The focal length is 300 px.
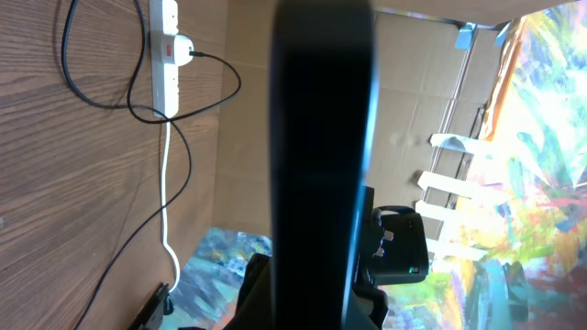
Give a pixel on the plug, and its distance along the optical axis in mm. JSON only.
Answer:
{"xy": [181, 46], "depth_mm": 506}

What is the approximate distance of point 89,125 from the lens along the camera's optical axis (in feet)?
1.285

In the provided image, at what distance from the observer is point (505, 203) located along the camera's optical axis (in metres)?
1.049

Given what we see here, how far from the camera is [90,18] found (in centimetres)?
36.6

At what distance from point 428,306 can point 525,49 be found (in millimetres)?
992

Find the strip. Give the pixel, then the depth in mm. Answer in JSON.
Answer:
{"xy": [165, 90], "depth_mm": 543}

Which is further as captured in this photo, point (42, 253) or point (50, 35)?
point (42, 253)

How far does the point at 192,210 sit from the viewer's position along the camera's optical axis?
864 millimetres

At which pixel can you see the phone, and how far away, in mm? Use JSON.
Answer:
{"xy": [321, 137], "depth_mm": 44}

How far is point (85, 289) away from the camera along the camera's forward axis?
0.436 m

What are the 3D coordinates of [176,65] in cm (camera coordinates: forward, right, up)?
(51.6, -20.4, 17.4)

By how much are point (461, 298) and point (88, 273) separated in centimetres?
128.6

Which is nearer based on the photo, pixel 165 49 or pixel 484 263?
pixel 165 49

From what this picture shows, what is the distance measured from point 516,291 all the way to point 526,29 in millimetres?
959

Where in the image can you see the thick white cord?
[163,183]

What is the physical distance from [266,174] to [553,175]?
98.9cm

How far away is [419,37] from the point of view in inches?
35.41

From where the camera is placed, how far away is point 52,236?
35.9 cm

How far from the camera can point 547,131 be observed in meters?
0.966

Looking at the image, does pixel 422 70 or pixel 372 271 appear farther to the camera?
pixel 422 70

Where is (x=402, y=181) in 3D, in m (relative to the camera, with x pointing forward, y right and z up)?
(1.041, 0.377, -0.055)
